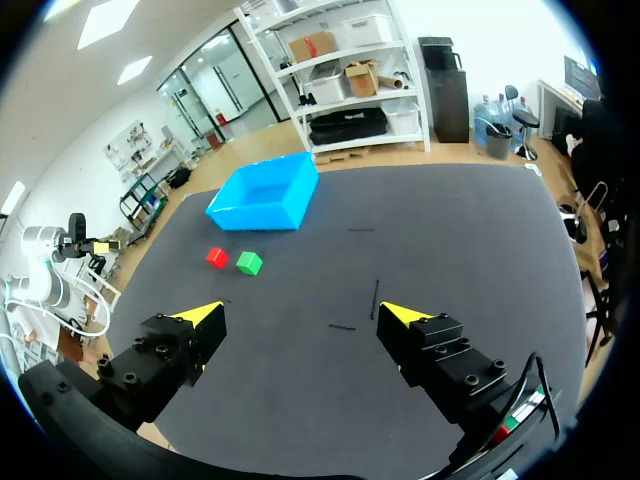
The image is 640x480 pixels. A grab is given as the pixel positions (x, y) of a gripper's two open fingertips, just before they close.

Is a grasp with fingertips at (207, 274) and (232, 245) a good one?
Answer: Yes

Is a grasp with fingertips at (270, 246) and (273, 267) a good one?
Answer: No

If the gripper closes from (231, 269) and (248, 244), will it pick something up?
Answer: No

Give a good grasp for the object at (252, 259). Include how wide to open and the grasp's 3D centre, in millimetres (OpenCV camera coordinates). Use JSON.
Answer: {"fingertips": [[241, 284], [258, 249]], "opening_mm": 76, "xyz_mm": [-108, 61, 379]}

